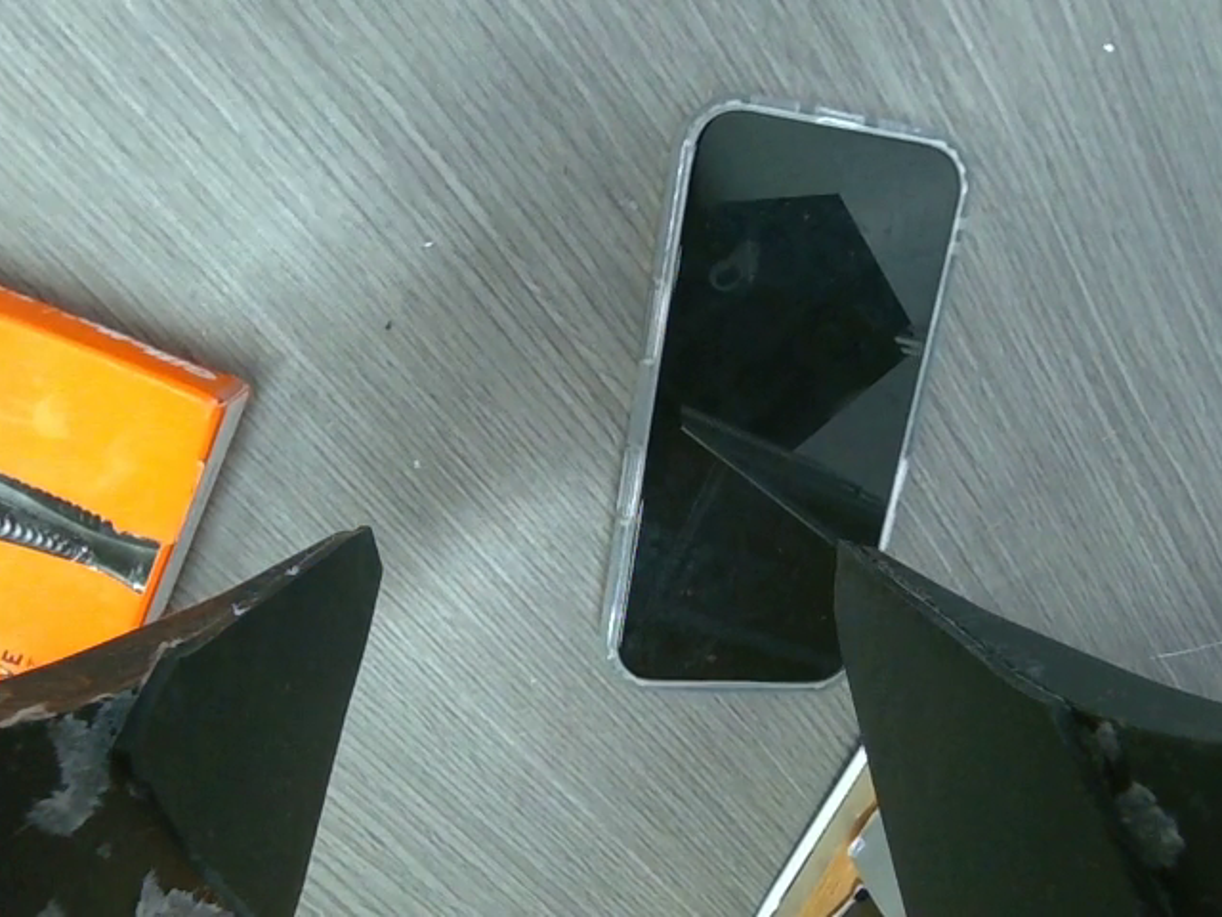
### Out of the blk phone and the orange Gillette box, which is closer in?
the orange Gillette box

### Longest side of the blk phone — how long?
149 millimetres

